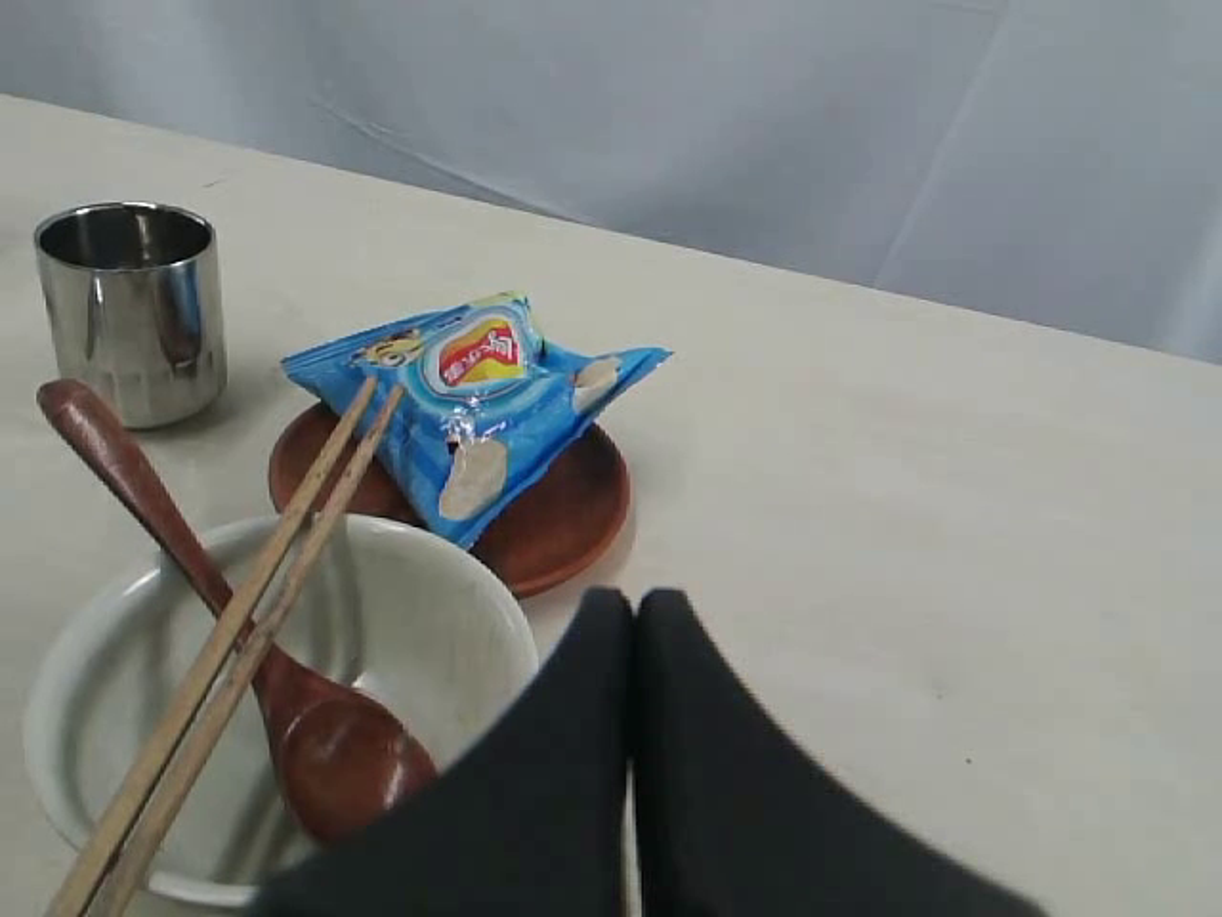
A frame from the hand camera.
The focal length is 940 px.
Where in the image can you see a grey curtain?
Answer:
(764, 115)
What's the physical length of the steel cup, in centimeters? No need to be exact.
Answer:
10 centimetres
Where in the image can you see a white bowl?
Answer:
(411, 633)
